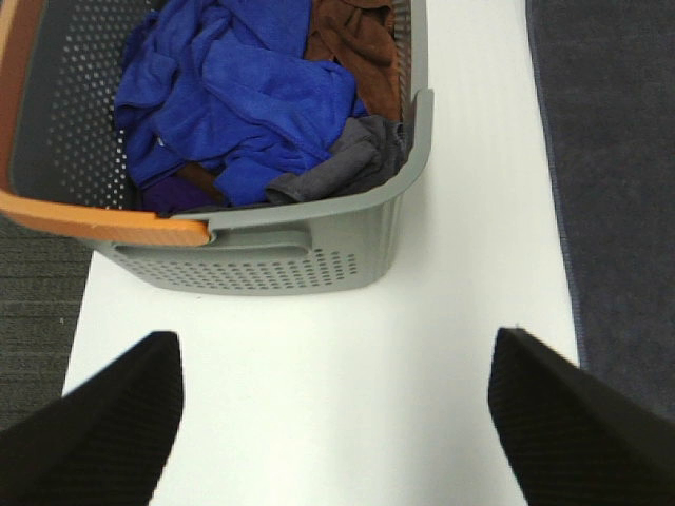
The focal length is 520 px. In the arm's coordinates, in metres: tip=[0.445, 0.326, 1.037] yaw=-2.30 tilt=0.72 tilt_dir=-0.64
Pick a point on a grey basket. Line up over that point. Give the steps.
Grey basket: at (274, 248)
Where the gripper would land: (354, 406)
Gap right in the picture ≈ -0.047 m
Gap up in the picture ≈ 0.088 m
Picture right, in the arm's axes = (cos(yaw), sin(yaw)) = (cos(-2.30), sin(-2.30)) = (-0.666, -0.746)
Picture up, in the arm's axes = (-sin(yaw), cos(yaw)) = (0.746, -0.666)
Move = gap right × picture right + gap up × picture up = -0.047 × (-0.666, -0.746) + 0.088 × (0.746, -0.666) = (0.097, -0.024) m
Target = tip + move = (0.445, 0.326) + (0.097, -0.024) = (0.542, 0.302) m
Length of the move = √(0.097² + (-0.024)²) = 0.100 m
Lined up before moving (within 0.02 m)? 0.100 ≥ 0.02, so no
